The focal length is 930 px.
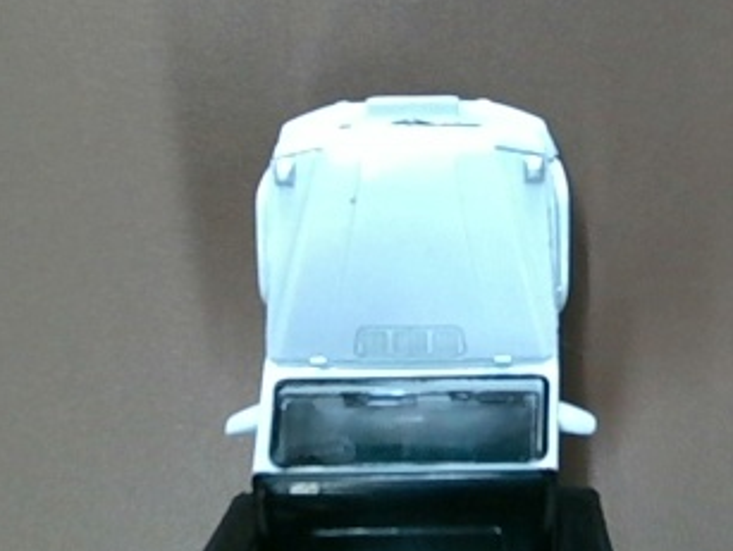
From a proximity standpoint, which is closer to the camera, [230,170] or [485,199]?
[485,199]

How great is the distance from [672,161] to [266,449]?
8.7 cm

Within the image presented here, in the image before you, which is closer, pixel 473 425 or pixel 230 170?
pixel 473 425

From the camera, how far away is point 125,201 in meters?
0.179

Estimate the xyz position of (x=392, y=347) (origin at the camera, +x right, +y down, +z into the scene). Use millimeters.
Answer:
(5, 11, 151)

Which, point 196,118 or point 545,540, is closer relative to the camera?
point 545,540

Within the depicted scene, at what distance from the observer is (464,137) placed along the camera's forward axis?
150 millimetres

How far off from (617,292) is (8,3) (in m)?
0.124

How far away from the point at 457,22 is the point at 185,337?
0.258 feet

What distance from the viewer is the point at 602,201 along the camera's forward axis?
0.166m

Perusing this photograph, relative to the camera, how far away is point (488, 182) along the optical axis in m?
0.150

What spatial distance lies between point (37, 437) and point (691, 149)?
137 mm

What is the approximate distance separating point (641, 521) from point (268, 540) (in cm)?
7.6

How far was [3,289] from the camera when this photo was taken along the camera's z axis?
0.610 ft

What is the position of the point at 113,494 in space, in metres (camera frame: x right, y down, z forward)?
(-0.049, 0.042, 0.192)

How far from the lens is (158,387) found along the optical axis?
0.186 meters

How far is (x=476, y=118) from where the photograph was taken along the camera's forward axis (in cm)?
15.5

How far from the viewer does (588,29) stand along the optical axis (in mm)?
160

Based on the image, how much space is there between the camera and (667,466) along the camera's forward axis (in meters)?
0.176

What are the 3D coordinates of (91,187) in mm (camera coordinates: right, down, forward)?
(-51, -17, 179)

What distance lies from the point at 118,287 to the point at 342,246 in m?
0.053
